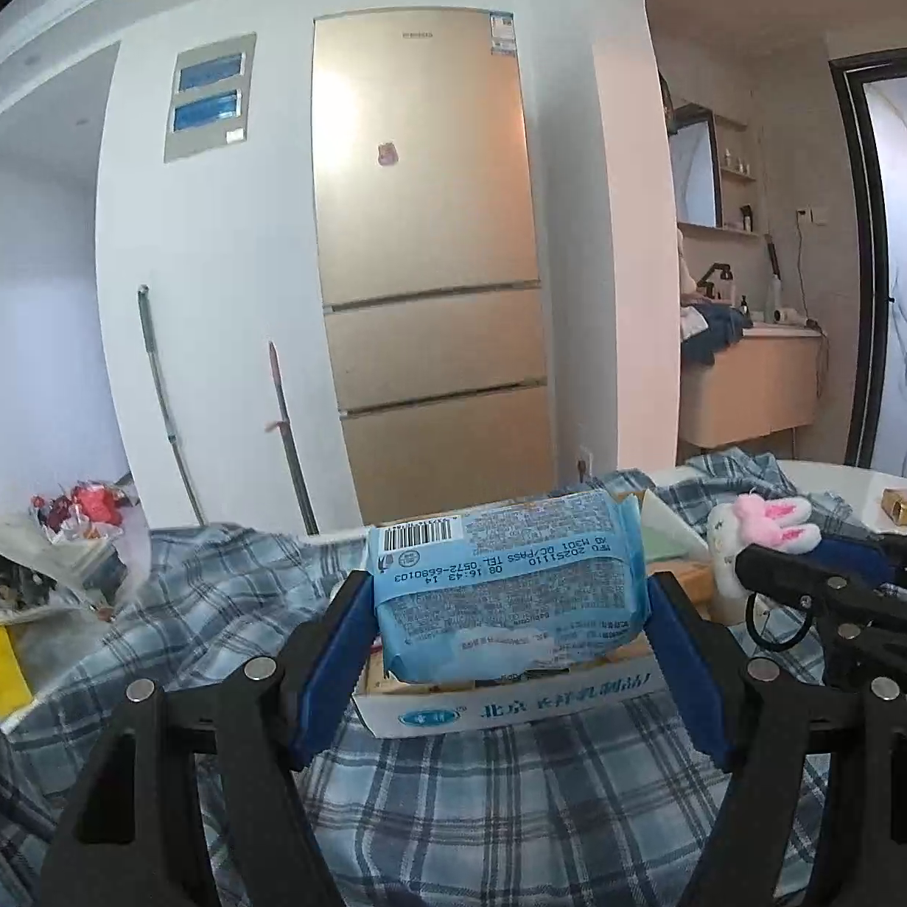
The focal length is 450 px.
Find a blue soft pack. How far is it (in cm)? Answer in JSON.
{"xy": [542, 584], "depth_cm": 11.1}
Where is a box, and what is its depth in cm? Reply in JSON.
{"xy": [395, 710], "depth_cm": 19.6}
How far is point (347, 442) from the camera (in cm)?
102.1
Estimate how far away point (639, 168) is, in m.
1.090
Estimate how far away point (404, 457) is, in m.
1.076
